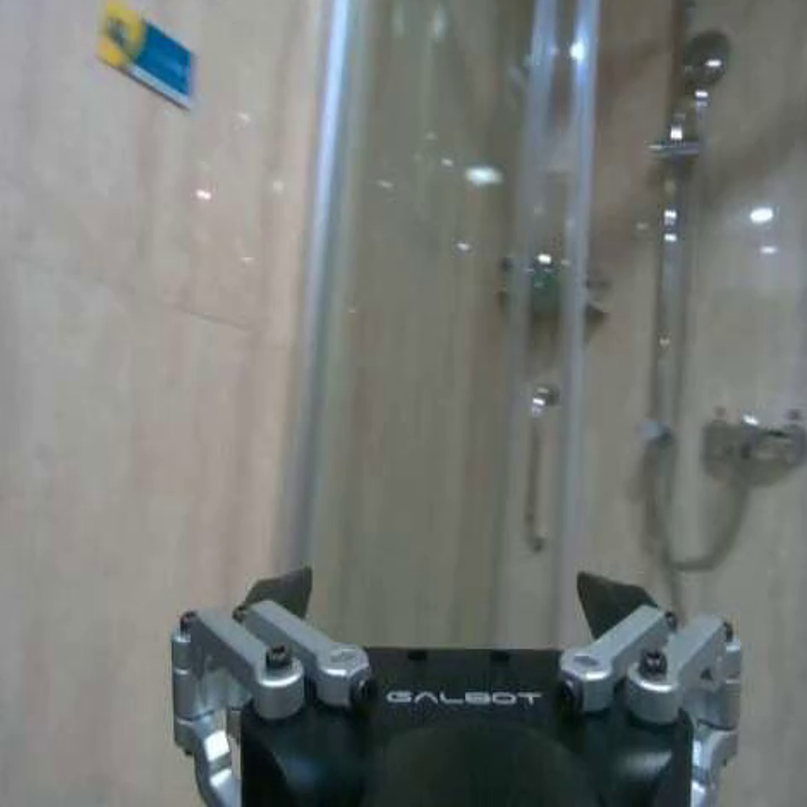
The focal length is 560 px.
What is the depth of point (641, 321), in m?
0.969
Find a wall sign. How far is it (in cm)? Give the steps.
Pixel: (133, 43)
Endpoints: (133, 75), (164, 32)
Apparent span = √((164 − 133)² + (75 − 32)²) = 53 px
True span ≈ 6.5 cm
Distance from the camera = focal length × true span / apparent span = 560 × 6.5 / 53 = 68.7 cm
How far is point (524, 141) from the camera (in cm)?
73.8
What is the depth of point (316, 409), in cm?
93.0
